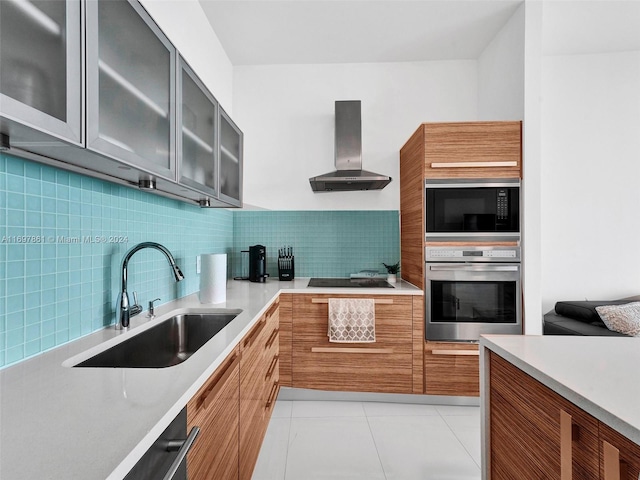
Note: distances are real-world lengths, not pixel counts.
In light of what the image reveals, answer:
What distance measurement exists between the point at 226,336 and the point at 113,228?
28.5 inches

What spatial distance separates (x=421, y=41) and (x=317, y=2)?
100cm

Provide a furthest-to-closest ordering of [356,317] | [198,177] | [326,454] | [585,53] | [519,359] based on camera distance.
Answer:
[585,53] → [356,317] → [326,454] → [198,177] → [519,359]

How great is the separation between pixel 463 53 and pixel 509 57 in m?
0.54

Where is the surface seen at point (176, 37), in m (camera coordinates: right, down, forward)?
(-0.83, -1.17, 1.80)

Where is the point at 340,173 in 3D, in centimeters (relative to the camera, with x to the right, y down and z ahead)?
(18, -57, 266)

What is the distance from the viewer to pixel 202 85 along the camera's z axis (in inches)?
62.7

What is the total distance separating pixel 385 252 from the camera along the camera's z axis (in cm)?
301

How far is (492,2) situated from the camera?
7.36 feet

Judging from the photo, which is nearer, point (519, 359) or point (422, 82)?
point (519, 359)

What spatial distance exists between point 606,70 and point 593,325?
7.73 ft

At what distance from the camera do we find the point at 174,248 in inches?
77.2

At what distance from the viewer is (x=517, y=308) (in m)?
2.28

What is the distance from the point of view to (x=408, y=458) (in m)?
1.80

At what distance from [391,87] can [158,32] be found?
2.36 meters

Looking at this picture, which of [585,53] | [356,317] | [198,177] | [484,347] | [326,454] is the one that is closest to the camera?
[484,347]

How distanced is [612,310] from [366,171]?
2.17 meters

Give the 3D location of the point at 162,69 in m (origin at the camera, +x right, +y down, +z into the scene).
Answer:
(-0.60, -0.65, 1.19)

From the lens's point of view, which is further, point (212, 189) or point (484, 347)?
point (212, 189)

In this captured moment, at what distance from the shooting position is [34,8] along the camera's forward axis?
0.66m

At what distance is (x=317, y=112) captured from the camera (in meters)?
3.03

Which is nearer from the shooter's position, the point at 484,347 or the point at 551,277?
the point at 484,347

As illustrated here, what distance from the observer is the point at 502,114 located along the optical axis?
2539 millimetres
